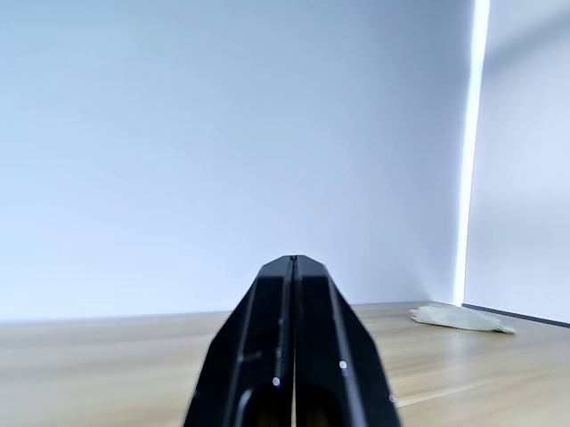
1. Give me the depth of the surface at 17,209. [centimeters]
51.2
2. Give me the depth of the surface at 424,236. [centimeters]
86.2
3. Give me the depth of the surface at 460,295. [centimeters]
90.5
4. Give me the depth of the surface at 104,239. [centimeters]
55.8
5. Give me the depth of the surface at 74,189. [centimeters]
54.2
